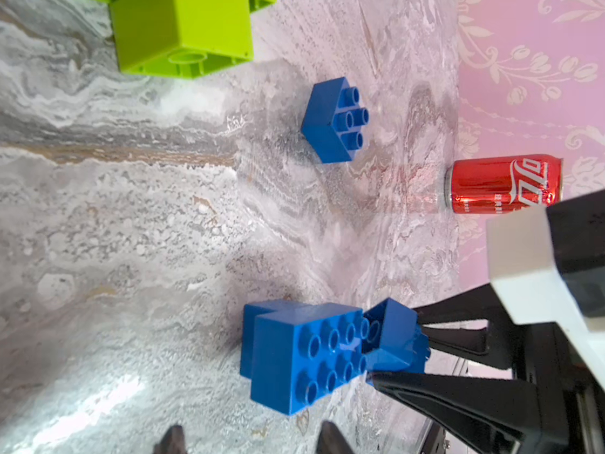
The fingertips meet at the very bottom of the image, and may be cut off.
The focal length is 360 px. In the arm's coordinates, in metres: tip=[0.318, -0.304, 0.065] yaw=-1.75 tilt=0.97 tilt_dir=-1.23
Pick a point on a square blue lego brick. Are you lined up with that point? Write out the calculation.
Square blue lego brick: pixel (334, 115)
Spot straight below the gripper: (137, 383)
Offset right in the image ≈ 0.107 m
Offset up in the image ≈ 0.105 m
Image right, in the arm's axes = (cos(yaw), sin(yaw)) = (cos(-1.75), sin(-1.75)) = (-0.178, -0.984)
Image up, in the arm's axes = (-sin(yaw), cos(yaw)) = (0.984, -0.178)
Move = offset right × image right + offset up × image up = 0.107 × (-0.178, -0.984) + 0.105 × (0.984, -0.178) = (0.084, -0.124) m
Target = tip + move = (0.318, -0.304) + (0.084, -0.124) = (0.402, -0.428) m
Length of the move = √(0.084² + (-0.124)²) = 0.150 m
Lined up (within 0.02 m)? 0.150 ≥ 0.02, so no
